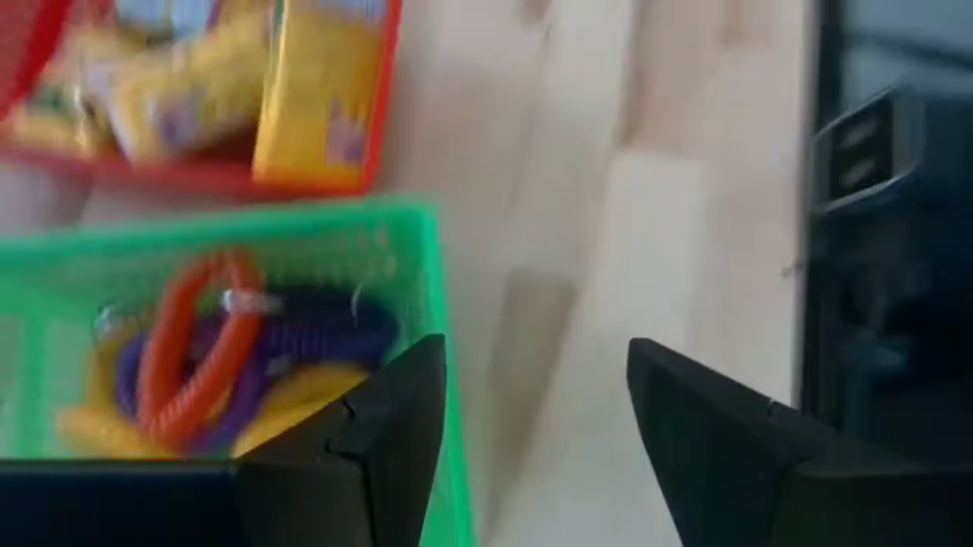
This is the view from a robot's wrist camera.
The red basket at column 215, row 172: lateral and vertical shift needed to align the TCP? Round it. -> 0.10 meters to the left, 0.03 meters up
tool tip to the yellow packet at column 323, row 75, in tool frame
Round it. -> 0.07 meters to the left, 0.06 meters up, 0.09 meters forward
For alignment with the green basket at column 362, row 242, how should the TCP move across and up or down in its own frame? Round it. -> 0.06 meters to the left, 0.01 meters up
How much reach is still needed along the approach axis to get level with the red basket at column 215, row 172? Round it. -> Approx. 0.07 meters
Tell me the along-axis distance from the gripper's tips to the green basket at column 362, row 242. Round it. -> Approx. 0.07 meters
